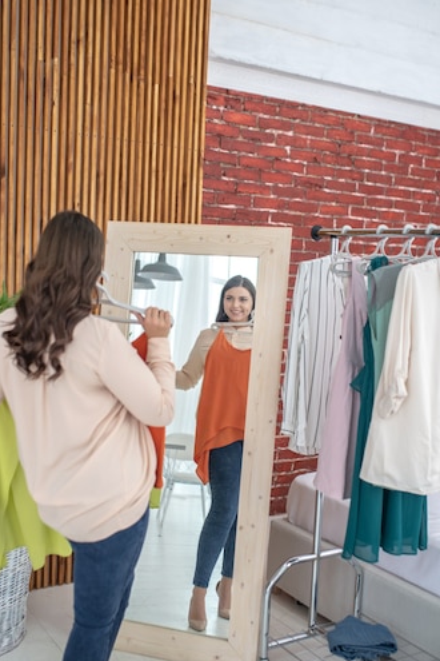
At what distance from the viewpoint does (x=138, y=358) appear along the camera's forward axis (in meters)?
2.02

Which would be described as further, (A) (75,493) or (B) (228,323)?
(B) (228,323)

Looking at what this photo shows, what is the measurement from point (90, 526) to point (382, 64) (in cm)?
353

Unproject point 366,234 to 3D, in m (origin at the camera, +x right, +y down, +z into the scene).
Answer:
(0.52, -0.34, 2.82)

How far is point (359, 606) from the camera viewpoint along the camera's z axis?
10.2ft

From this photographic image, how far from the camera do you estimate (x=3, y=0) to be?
329 cm

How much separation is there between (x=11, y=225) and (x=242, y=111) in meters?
1.50

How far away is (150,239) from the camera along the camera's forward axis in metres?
3.08

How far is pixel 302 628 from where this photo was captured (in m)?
3.32

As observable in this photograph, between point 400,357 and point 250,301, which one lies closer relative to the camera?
point 400,357

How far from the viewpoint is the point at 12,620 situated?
9.97 feet

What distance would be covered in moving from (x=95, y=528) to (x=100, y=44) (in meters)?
2.33

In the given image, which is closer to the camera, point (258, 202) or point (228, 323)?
point (228, 323)

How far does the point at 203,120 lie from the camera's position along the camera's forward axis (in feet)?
12.6

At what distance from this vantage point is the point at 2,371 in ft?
6.82

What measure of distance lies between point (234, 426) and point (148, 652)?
3.09 feet

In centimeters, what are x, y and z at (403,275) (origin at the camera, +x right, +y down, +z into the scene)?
(58, -17, 250)

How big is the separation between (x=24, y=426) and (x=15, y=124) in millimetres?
1748

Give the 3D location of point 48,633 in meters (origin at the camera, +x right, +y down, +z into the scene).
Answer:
(-0.70, 1.23, 3.18)

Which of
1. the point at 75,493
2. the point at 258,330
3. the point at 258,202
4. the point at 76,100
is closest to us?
the point at 75,493

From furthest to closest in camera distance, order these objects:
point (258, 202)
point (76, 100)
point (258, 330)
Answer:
point (258, 202), point (76, 100), point (258, 330)

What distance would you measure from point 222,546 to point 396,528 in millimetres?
697

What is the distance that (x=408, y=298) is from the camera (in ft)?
8.16
